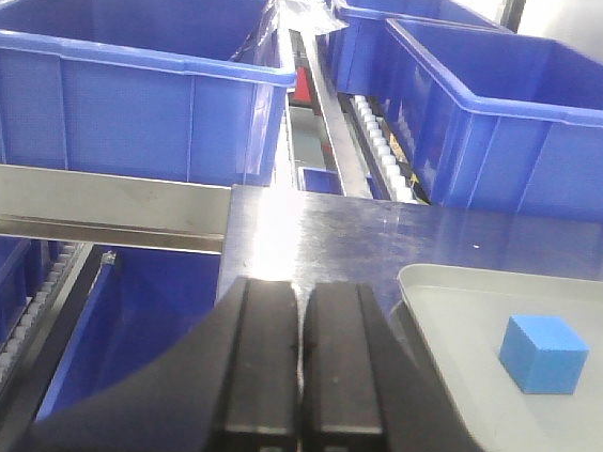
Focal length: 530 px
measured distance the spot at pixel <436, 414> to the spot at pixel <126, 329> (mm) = 1123
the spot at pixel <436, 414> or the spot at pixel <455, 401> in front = spot at pixel <436, 414>
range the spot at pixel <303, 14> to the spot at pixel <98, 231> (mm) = 445
